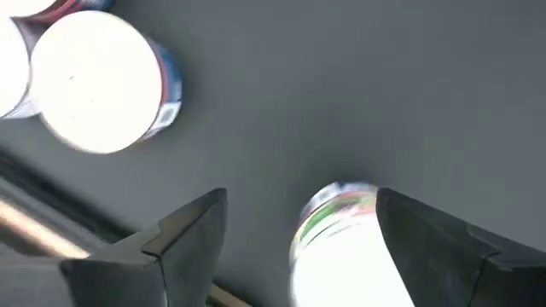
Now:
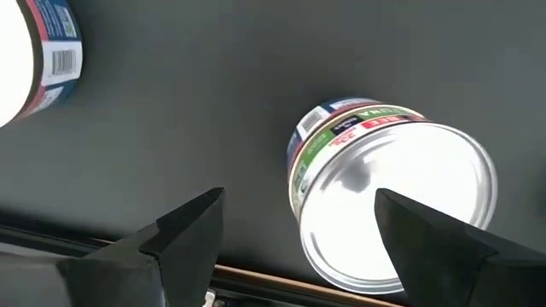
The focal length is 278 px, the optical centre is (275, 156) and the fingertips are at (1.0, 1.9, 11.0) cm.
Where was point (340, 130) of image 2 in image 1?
[344, 205]
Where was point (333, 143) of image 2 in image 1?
[336, 213]
